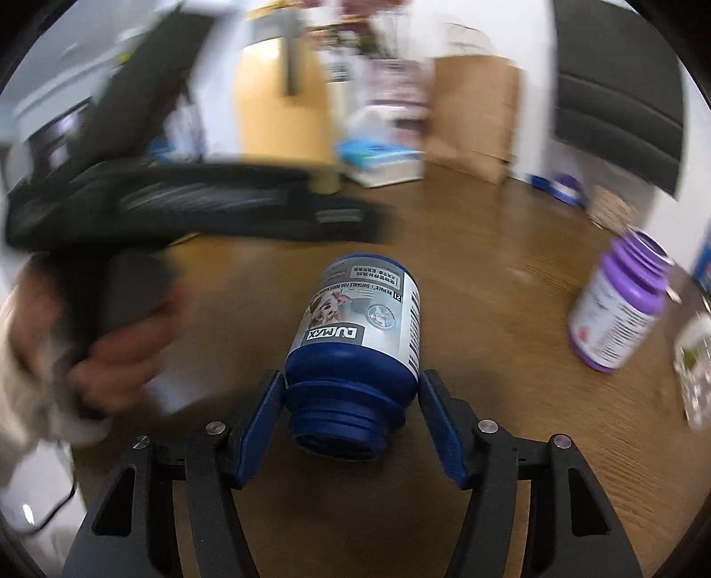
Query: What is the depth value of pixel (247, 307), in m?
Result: About 0.212 metres from the camera.
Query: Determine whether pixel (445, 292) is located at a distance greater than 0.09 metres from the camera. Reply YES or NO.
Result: YES.
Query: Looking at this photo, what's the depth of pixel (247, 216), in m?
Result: Maybe 0.077 metres.
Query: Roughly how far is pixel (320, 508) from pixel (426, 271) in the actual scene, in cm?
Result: Close to 19.8 centimetres.
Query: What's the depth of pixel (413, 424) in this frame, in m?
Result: Roughly 0.135 metres.
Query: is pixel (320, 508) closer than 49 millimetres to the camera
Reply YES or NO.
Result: NO.
